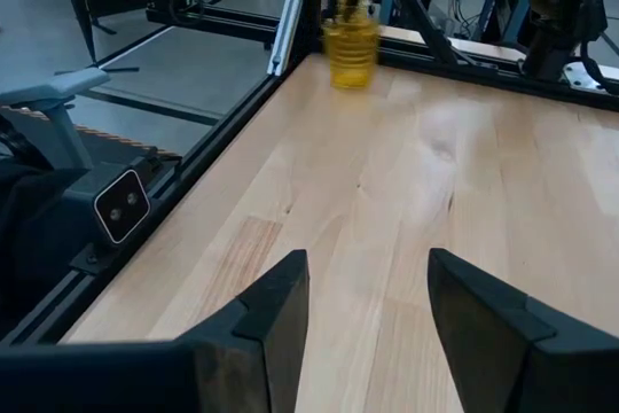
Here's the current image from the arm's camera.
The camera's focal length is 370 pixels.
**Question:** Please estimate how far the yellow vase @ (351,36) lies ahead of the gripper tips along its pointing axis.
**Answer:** Approx. 0.416 m.

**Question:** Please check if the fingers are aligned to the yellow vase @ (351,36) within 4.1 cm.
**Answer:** No

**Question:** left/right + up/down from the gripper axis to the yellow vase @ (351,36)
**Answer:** 0.016 m to the right and 0.094 m up.

